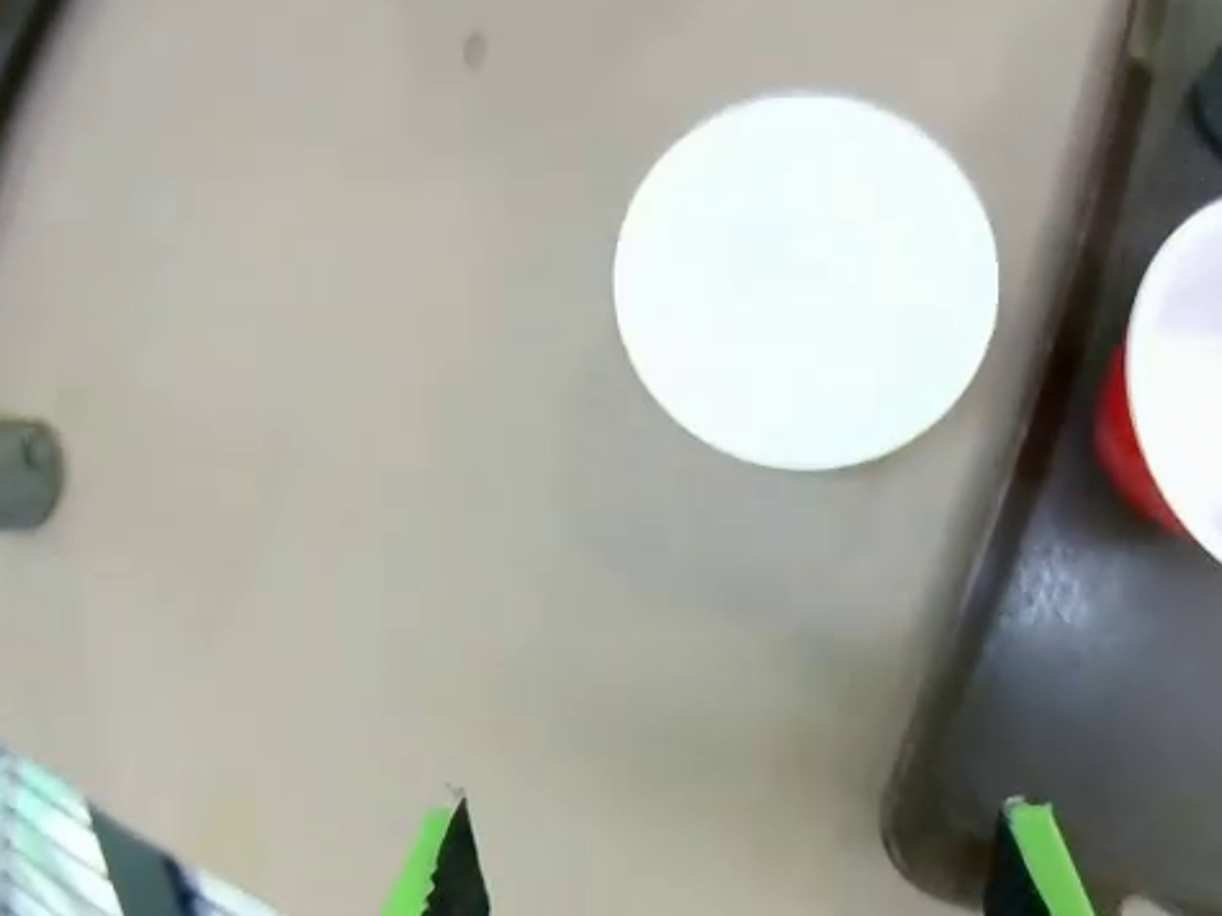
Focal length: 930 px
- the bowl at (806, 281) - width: 4.5 in.
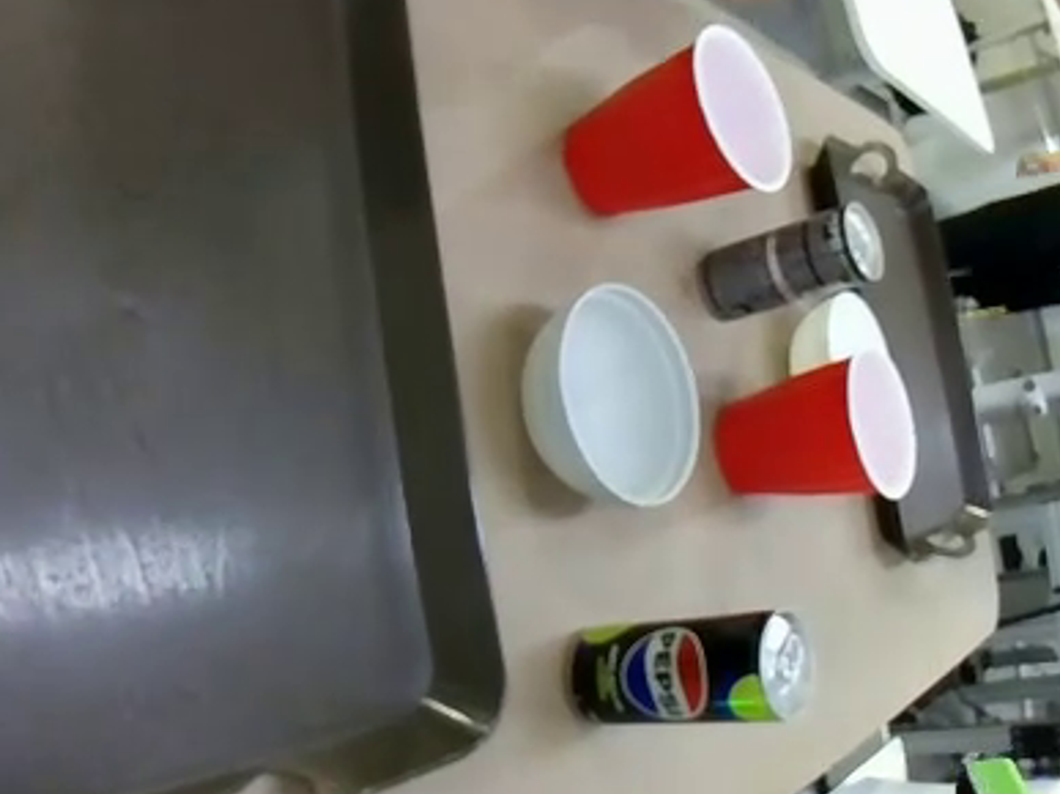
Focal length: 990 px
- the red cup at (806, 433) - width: 3.3 in.
